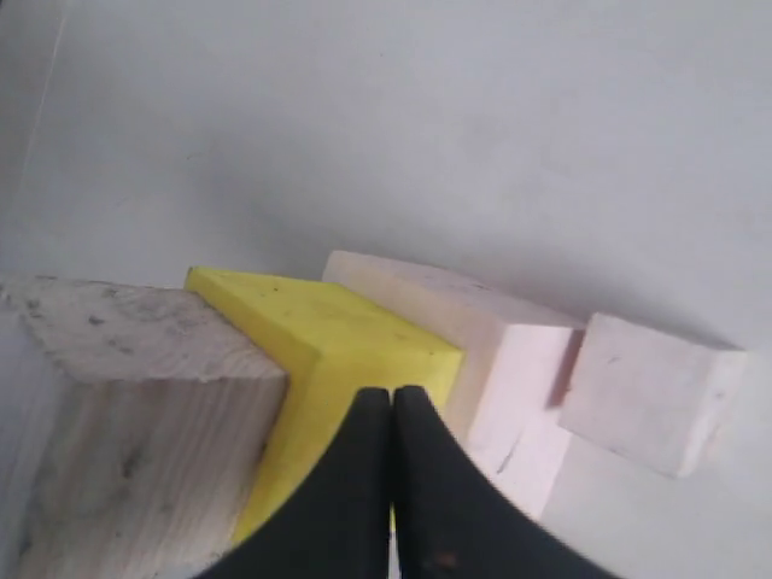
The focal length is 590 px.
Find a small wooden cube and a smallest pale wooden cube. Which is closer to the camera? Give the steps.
Small wooden cube: at (140, 404), depth ≈ 10.9 cm
Smallest pale wooden cube: at (649, 397), depth ≈ 17.6 cm
Comparison: 10.9 < 17.6
Closer: small wooden cube
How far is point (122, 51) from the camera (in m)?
0.55
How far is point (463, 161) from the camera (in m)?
0.28
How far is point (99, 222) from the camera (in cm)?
54.4
